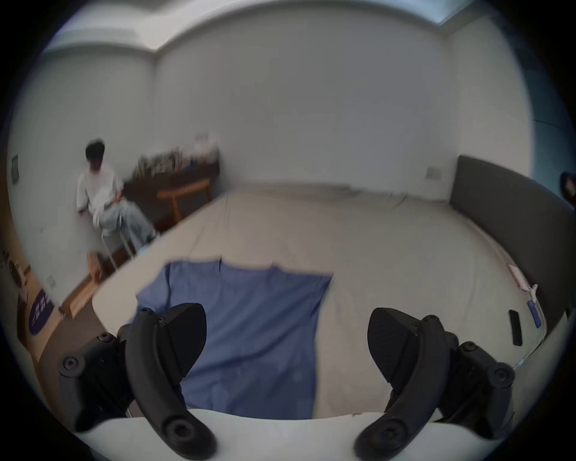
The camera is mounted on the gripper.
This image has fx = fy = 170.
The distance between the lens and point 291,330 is 0.326 m.
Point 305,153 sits 1.308 m from the camera.
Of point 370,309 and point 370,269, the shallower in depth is point 370,309.
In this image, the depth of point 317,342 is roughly 0.299 m.
